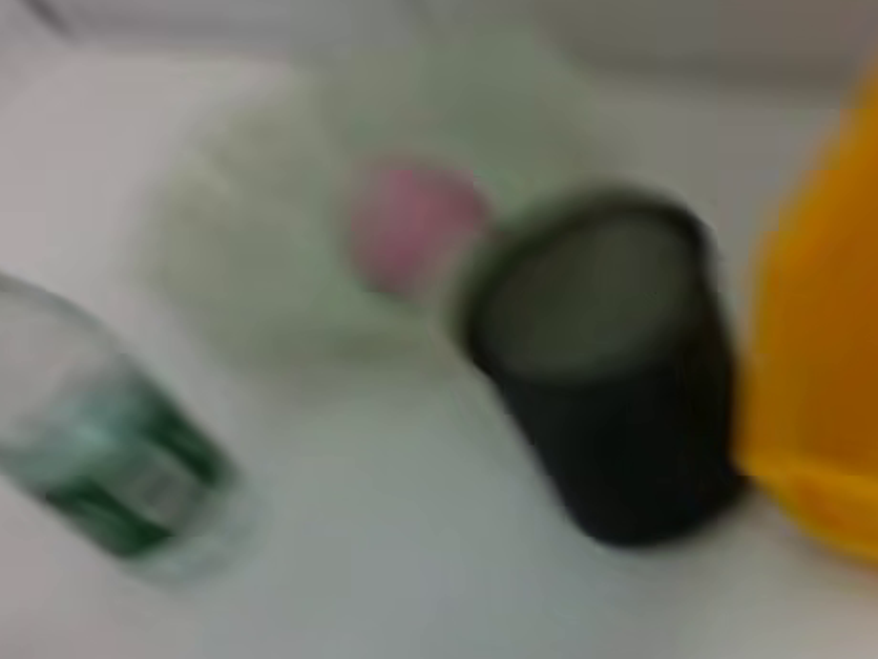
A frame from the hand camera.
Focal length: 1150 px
Of the two upright gridlines in a rule-of-thirds overlay, which one, left or right, is more distant from the pen holder at [604, 388]?
A. left B. right

A

If the centre marker had to be moved to sit on the bottle at [100, 465], should the marker go left or right?
A. right B. left

B

